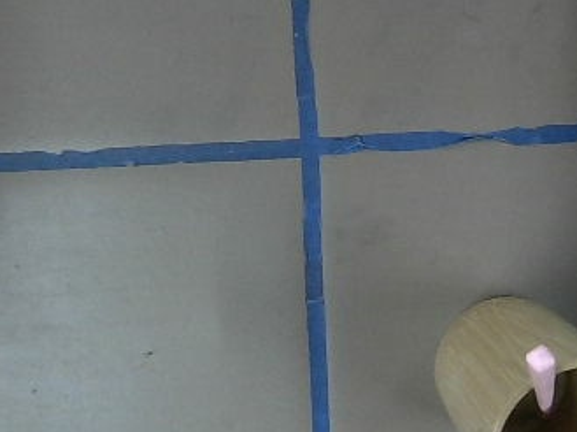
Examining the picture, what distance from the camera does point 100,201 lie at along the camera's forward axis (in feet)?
1.45

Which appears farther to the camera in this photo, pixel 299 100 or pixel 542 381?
pixel 299 100

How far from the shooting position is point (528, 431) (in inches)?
17.26

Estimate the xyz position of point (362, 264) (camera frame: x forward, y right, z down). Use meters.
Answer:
(0.444, 0.041, 0.027)

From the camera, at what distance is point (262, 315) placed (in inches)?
17.65

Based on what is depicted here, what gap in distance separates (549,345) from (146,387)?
22.5 cm

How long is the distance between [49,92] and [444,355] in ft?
0.82

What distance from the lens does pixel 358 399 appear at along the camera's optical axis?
0.45 metres

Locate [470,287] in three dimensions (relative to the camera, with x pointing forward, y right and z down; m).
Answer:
(0.445, 0.101, 0.039)

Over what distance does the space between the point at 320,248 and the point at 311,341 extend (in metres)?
0.05

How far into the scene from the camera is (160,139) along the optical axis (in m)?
0.44

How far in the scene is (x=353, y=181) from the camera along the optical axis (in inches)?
17.28

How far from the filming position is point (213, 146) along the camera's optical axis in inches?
17.25

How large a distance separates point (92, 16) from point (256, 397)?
0.22 m

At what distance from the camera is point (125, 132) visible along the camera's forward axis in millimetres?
438

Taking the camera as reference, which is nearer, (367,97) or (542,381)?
(542,381)

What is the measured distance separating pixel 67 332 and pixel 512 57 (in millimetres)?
284

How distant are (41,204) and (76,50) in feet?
0.28

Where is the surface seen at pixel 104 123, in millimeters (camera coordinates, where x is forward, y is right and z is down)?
(438, -97, -49)

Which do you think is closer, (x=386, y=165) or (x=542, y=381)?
(x=542, y=381)

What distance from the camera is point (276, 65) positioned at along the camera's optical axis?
43.3 cm
